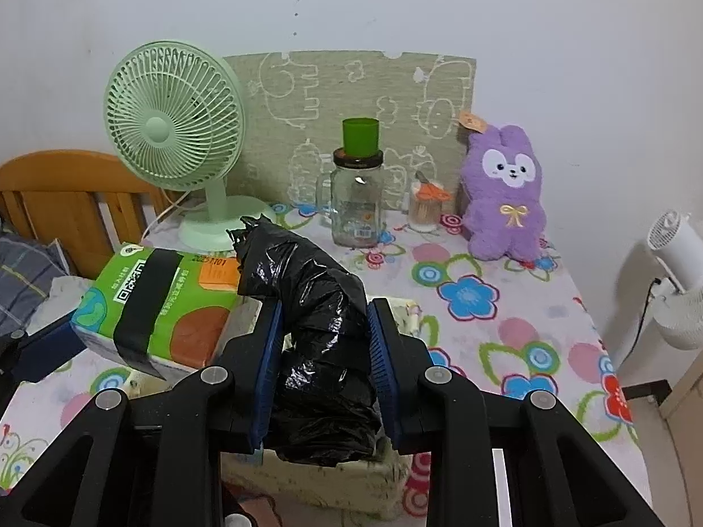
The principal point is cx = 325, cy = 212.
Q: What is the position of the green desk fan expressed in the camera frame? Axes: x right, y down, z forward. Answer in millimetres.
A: [-184, -132, 385]
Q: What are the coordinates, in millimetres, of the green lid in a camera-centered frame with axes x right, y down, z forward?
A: [48, -118, 459]
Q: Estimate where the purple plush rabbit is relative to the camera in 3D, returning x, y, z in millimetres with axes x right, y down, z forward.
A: [266, -70, 474]
